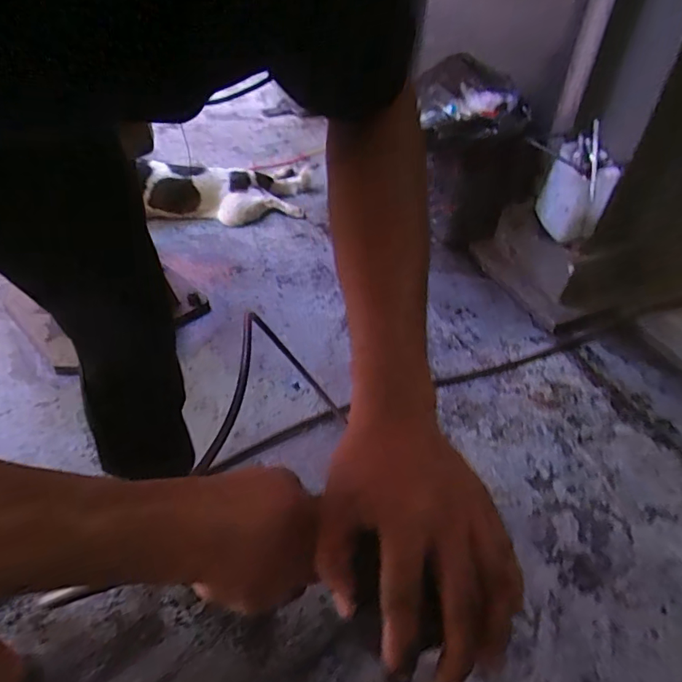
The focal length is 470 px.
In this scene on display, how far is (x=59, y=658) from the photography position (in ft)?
2.221

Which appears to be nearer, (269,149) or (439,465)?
(439,465)

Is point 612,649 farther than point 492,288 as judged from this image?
No

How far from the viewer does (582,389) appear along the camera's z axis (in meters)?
1.022

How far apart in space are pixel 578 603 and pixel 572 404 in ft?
1.346

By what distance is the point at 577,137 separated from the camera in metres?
1.071

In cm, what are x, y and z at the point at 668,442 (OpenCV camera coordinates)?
(65.2, 20.3, 94.4)

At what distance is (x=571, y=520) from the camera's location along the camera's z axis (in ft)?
2.755

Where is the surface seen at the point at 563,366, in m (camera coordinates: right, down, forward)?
(0.512, 0.059, 1.091)

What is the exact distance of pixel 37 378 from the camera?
40.92 inches

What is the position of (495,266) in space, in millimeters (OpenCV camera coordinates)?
(427, -204, 1307)

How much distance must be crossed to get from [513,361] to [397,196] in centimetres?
86.0

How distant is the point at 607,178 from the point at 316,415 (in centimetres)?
78.9

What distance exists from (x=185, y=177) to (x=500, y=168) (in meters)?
0.937

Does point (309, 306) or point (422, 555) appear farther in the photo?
point (309, 306)

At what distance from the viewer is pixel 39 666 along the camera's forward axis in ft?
2.190

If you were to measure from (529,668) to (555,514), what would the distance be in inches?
10.35

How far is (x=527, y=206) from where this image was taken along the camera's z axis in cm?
123.9

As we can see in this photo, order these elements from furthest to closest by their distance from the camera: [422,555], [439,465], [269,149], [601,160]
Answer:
[269,149]
[601,160]
[439,465]
[422,555]

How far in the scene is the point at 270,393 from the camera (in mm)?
1013

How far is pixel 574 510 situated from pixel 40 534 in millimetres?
879

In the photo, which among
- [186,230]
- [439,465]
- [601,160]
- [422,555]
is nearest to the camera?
[422,555]

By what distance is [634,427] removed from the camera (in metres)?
0.972
